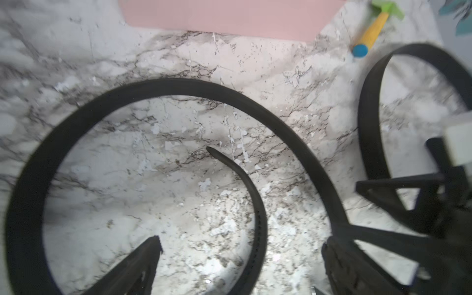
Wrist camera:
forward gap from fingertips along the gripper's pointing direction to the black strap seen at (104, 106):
12 centimetres.
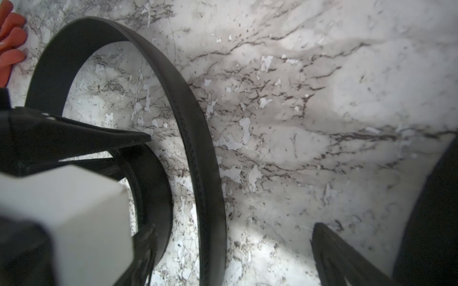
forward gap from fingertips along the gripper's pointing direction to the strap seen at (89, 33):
14 centimetres.
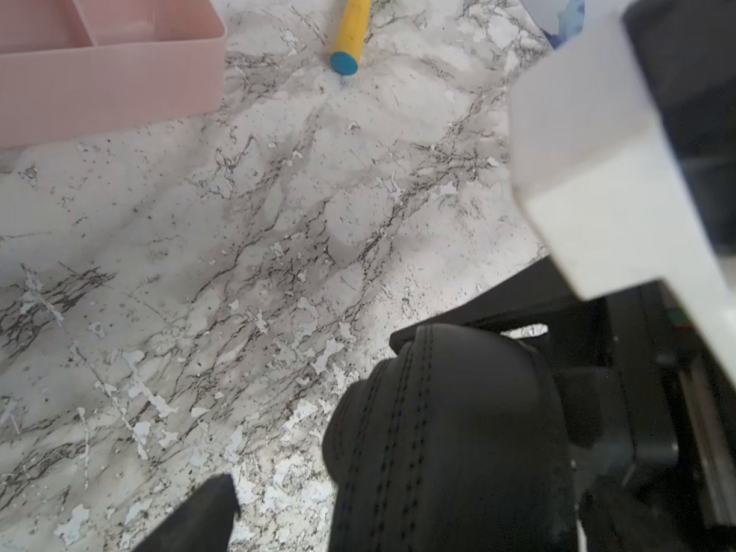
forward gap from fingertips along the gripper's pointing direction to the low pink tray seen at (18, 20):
24 centimetres.
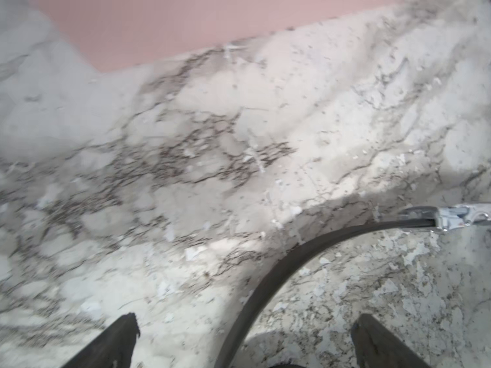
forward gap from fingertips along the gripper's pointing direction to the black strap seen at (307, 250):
9 centimetres.
